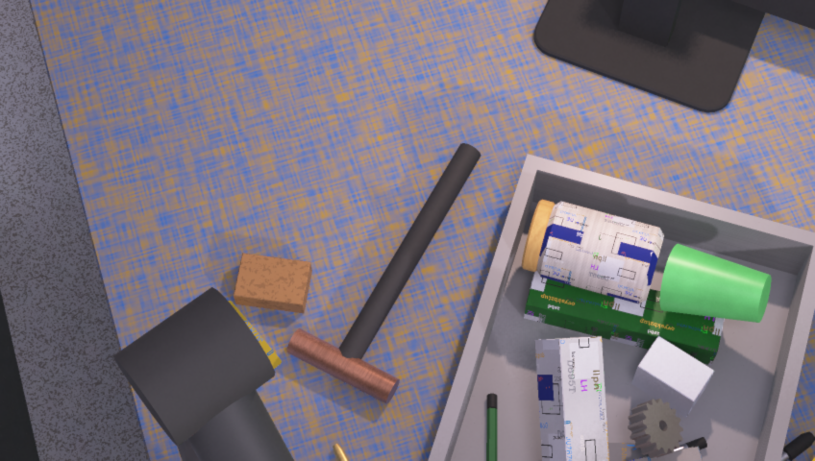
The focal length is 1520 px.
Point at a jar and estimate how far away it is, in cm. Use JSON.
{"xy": [592, 250], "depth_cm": 140.6}
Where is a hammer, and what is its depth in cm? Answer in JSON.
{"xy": [386, 292], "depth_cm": 148.4}
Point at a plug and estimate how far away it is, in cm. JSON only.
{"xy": [798, 446], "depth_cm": 142.4}
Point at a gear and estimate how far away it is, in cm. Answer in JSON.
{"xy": [655, 428], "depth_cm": 136.6}
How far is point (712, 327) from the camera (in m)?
1.447
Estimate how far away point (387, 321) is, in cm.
149.8
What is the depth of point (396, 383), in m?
1.452
